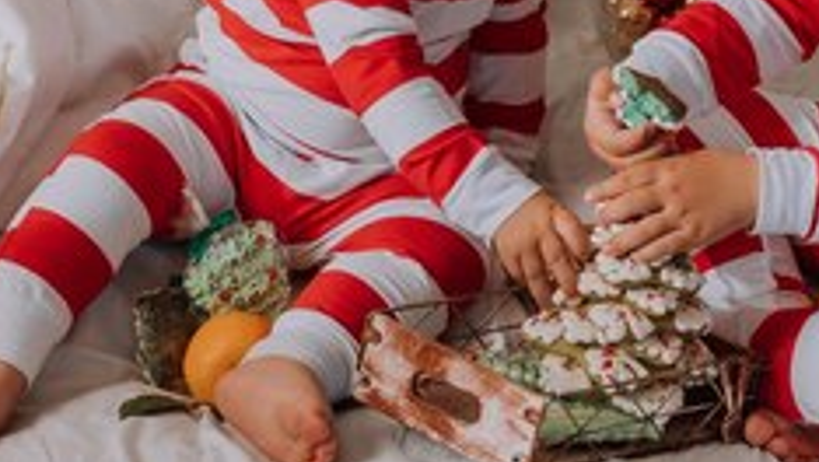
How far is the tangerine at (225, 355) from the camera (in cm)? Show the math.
Endpoints: (262, 313), (193, 400)
Actual span ≈ 7.5 cm
Span in pixels = sqrt((262 - 193)^2 + (400 - 313)^2) = 111 px
Focal length ≈ 2010 px
Depth = focal length * actual span / span in pixels = 2010 * 7.5 / 111 = 135.8 cm
